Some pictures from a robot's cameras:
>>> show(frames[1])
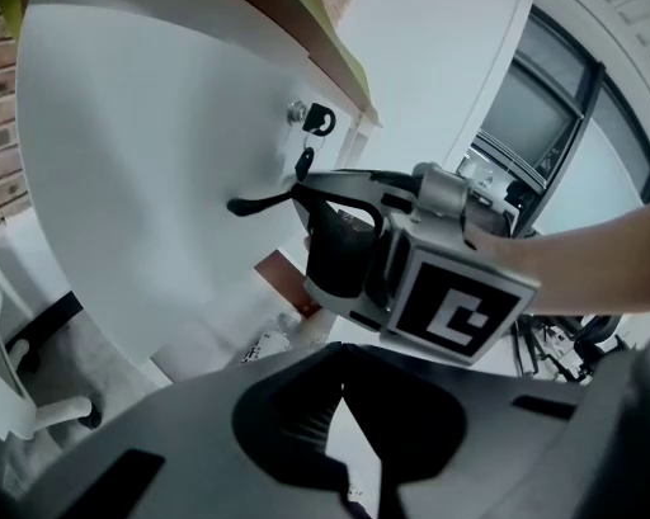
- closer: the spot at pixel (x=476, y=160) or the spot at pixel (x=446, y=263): spot at pixel (x=446, y=263)
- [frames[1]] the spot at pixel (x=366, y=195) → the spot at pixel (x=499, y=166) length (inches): 74.8
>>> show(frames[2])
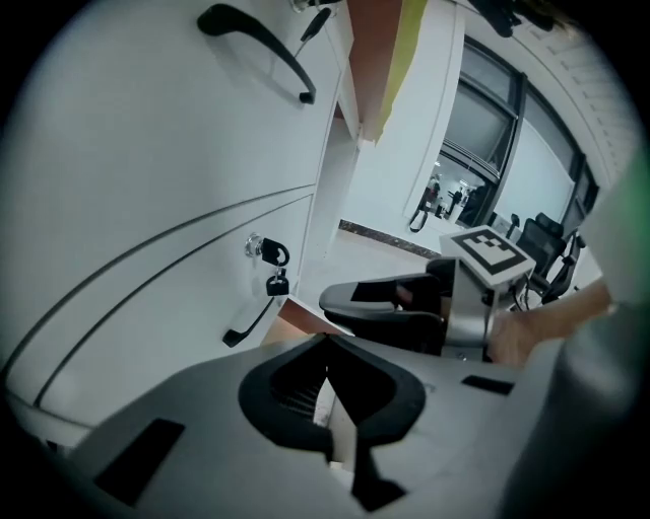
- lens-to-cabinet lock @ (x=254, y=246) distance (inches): 4.4
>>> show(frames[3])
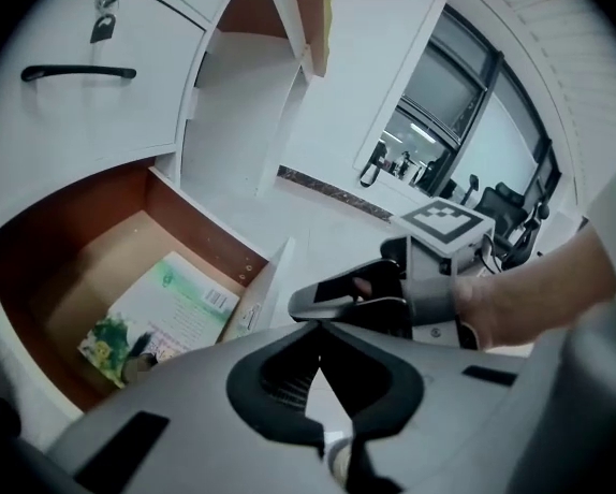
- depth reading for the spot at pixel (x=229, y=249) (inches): 10.6
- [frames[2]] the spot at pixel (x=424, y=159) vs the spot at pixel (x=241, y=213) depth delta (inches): 34.0
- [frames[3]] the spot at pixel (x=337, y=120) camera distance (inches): 38.8
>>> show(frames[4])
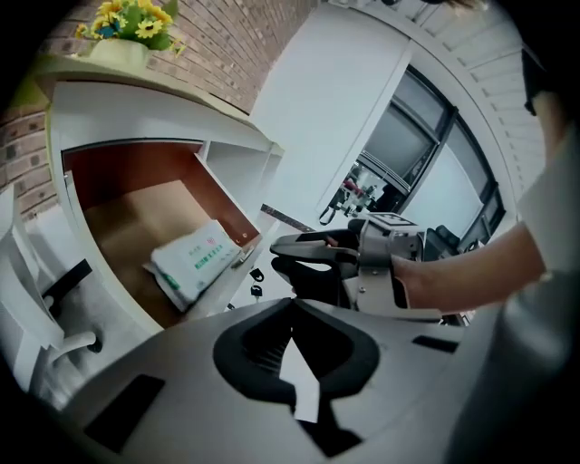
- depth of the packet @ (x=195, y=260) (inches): 8.2
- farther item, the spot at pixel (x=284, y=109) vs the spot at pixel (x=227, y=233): spot at pixel (x=284, y=109)
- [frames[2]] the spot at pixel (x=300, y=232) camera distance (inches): 9.4
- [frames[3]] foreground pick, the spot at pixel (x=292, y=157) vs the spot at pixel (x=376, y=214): spot at pixel (x=292, y=157)
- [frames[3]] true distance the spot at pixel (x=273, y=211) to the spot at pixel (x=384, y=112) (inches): 44.3
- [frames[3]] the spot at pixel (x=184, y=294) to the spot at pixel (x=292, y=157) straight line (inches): 47.9
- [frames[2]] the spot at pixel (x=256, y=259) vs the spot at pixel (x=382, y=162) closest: spot at pixel (x=256, y=259)
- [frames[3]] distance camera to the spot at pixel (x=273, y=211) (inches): 29.0
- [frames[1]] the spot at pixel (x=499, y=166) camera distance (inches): 45.1
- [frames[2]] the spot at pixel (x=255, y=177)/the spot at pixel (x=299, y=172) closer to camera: spot at pixel (x=255, y=177)
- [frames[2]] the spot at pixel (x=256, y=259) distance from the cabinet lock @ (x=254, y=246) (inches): 0.8
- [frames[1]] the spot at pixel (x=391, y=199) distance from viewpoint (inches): 5.0
